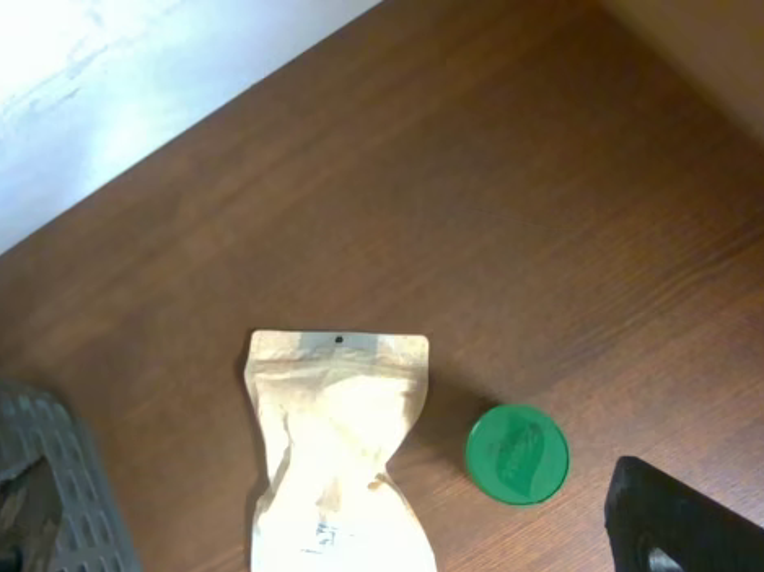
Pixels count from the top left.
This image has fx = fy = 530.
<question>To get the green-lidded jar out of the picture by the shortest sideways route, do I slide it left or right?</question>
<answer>right</answer>
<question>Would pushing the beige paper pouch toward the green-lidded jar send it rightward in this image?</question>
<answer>yes</answer>
